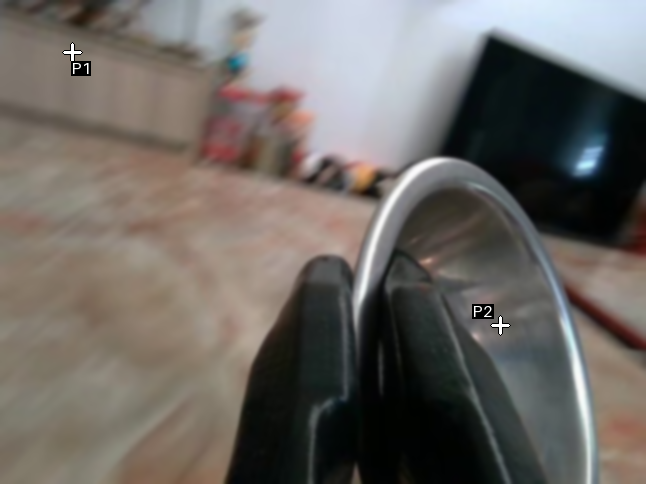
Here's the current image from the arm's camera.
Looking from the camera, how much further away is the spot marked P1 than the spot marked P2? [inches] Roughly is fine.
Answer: 25
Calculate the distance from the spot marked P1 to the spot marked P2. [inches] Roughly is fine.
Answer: 38
